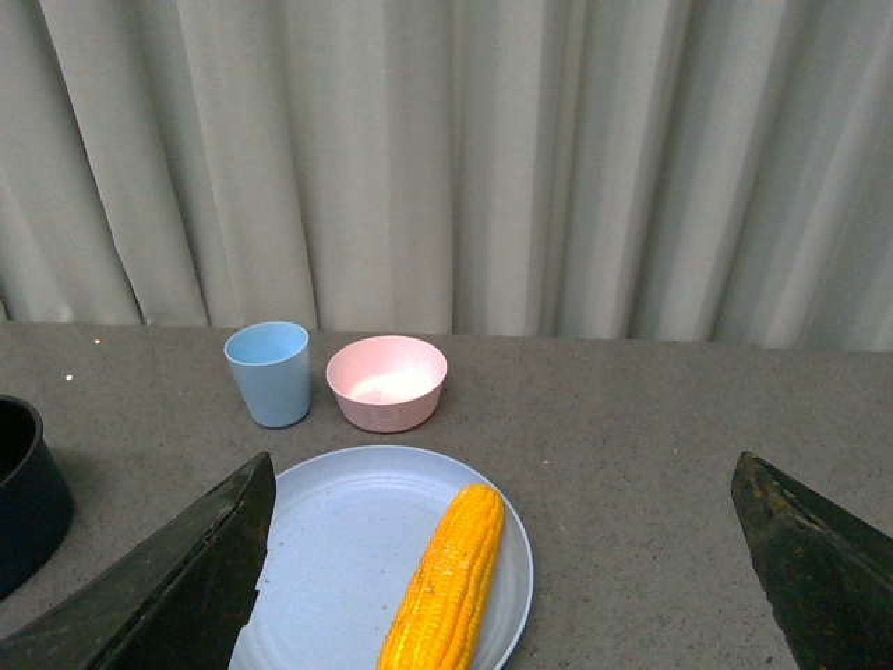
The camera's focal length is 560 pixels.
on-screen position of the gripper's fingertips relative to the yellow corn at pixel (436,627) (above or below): above
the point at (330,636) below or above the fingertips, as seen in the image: below
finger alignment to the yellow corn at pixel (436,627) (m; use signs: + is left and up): +0.01, -0.23
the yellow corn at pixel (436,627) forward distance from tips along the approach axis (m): 0.12
